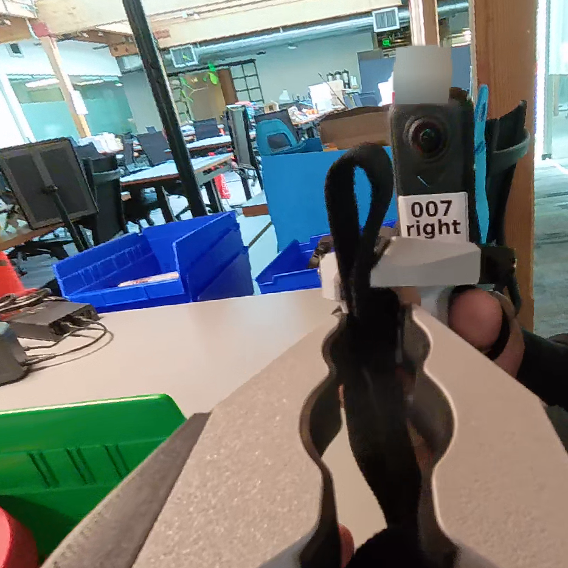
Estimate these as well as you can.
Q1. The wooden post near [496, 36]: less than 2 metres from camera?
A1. yes

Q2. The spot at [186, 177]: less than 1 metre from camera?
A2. no

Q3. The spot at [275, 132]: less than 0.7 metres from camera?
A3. no

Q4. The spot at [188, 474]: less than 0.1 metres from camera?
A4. yes

